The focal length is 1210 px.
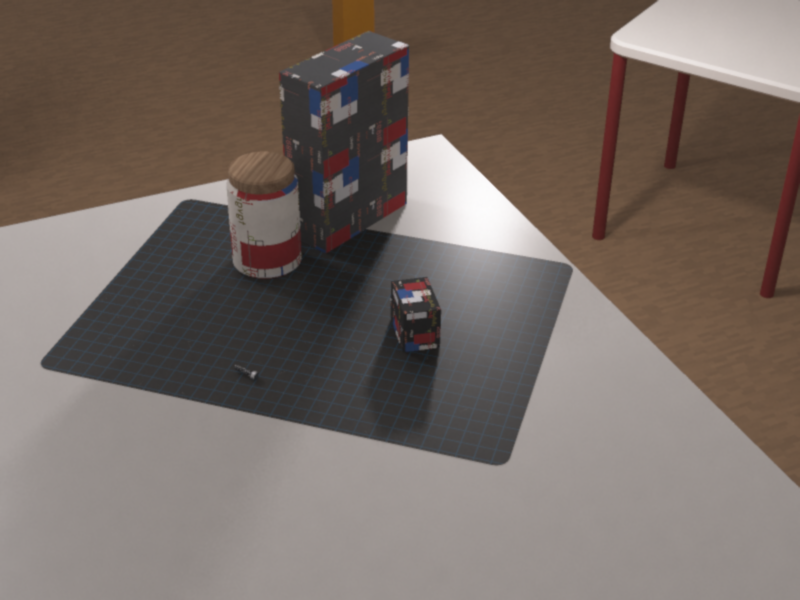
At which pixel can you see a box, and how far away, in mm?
(415,314), 1248 mm

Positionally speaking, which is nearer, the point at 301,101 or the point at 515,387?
the point at 515,387

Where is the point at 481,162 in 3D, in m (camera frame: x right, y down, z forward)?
(0.196, -0.330, 2.891)

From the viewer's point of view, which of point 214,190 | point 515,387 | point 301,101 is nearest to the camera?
point 515,387

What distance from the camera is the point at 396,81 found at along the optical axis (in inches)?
55.21

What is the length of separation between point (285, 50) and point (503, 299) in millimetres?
2215

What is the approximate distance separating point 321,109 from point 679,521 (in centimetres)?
57.8

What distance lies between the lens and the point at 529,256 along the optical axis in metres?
1.426

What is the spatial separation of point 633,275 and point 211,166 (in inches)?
40.76

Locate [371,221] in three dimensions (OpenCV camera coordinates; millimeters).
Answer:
(-35, -96, 1473)

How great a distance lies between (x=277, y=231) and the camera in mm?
1343

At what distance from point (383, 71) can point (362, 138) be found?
0.080m

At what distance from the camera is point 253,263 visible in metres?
1.365

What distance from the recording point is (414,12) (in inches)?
143.20

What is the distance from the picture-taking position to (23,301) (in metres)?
1.345

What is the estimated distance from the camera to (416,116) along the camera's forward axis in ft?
10.117

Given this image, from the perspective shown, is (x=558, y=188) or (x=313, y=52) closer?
(x=558, y=188)

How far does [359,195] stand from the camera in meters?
1.433
